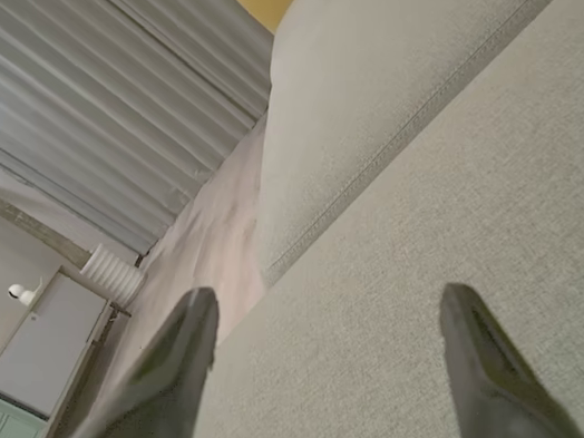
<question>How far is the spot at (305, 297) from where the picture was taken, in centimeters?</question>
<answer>39.5 cm</answer>
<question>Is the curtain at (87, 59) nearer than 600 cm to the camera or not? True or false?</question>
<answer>True</answer>
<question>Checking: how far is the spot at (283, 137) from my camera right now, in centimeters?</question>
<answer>89.4 cm</answer>
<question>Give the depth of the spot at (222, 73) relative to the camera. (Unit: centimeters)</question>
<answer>378.6 cm</answer>
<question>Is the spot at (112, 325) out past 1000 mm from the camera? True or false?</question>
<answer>True</answer>
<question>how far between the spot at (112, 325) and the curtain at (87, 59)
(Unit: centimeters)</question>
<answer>175.7 cm</answer>
